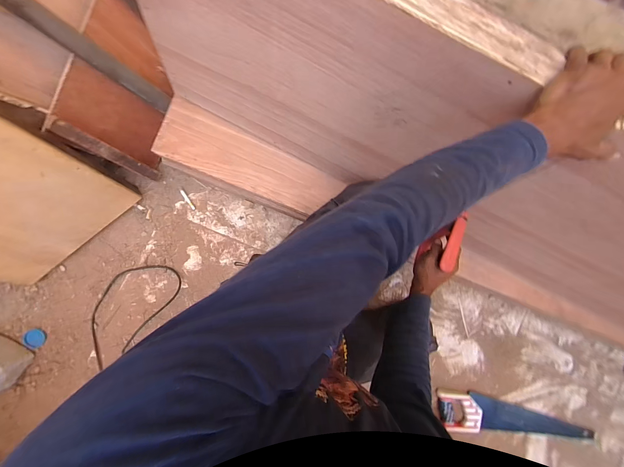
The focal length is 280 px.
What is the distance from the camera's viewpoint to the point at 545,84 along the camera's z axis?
324 mm

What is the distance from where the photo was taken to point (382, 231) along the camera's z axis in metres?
0.233

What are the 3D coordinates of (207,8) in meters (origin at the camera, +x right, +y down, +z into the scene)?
(-0.160, -0.346, 0.434)

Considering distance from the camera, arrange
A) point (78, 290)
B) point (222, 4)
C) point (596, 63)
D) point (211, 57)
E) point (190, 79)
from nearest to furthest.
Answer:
point (596, 63)
point (222, 4)
point (211, 57)
point (190, 79)
point (78, 290)

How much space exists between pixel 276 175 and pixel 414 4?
1.549 feet

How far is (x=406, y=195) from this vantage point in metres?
0.239

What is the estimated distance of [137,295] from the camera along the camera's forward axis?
0.856 metres

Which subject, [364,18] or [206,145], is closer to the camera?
[364,18]

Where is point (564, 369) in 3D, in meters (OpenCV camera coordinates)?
(0.820, 0.442, 0.920)

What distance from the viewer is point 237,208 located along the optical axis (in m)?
0.866

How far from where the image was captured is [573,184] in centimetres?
43.1

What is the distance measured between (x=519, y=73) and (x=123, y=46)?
84.9 centimetres

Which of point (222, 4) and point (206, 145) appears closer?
point (222, 4)

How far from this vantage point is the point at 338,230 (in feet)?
0.730

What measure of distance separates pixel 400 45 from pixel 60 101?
0.747m

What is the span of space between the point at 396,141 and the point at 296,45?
224mm

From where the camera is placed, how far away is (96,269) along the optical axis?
859 mm

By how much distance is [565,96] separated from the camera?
30.6 centimetres

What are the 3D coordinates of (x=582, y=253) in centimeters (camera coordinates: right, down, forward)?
(54.6, 3.9, 57.2)

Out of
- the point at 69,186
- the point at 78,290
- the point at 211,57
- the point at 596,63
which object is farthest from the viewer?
the point at 78,290

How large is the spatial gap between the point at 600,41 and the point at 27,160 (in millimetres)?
1382

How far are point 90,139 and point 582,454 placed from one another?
1.714 m
